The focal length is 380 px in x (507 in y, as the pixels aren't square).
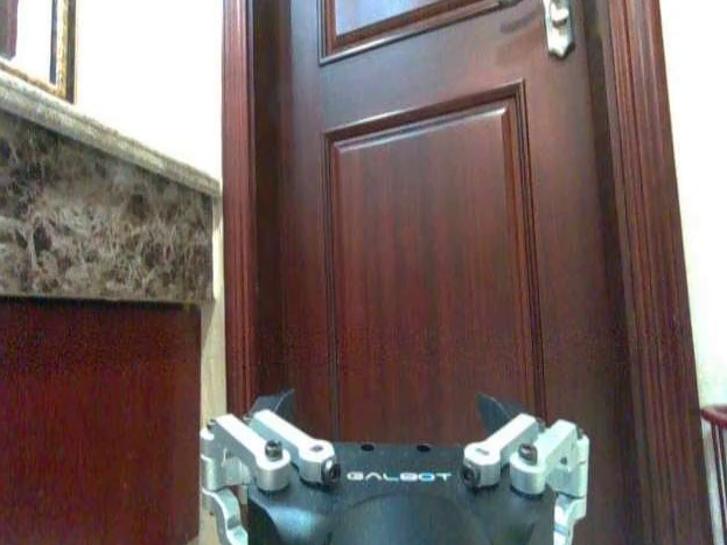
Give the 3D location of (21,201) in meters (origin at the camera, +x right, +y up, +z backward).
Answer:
(-0.443, 0.069, -0.496)

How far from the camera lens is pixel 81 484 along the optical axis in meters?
0.595

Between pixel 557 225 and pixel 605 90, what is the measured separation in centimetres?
18.6

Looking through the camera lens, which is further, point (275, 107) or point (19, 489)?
point (275, 107)

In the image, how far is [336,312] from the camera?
85.4 cm

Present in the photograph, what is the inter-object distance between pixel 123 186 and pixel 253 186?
10.01 inches

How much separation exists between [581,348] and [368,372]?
416 millimetres

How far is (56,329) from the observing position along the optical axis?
56.2 cm

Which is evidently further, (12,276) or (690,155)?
(690,155)

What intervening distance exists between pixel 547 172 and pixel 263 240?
597 mm

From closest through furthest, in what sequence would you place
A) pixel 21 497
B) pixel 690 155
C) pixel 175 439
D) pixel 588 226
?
pixel 21 497 → pixel 690 155 → pixel 588 226 → pixel 175 439

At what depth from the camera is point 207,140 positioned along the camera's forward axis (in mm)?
855

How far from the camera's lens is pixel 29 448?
53.1 cm

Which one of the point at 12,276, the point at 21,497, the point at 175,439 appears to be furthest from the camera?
the point at 175,439

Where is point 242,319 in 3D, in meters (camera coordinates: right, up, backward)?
(-0.253, -0.073, -0.791)

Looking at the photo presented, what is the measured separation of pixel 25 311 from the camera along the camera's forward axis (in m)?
0.524

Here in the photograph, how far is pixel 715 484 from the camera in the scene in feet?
1.694

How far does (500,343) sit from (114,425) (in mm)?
701

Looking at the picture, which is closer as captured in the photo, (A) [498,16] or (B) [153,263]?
(B) [153,263]

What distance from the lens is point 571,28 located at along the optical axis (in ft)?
2.361

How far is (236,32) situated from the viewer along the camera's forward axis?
0.853 m

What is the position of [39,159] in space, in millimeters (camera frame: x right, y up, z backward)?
(-439, 115, -518)

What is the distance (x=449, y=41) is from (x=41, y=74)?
0.904 metres
